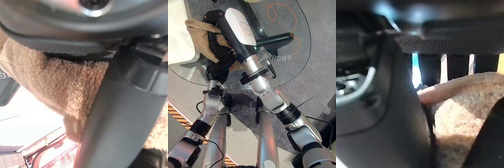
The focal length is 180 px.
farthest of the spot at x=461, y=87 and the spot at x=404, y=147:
spot at x=461, y=87
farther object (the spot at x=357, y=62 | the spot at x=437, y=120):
spot at x=437, y=120
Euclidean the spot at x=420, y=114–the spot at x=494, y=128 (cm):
3
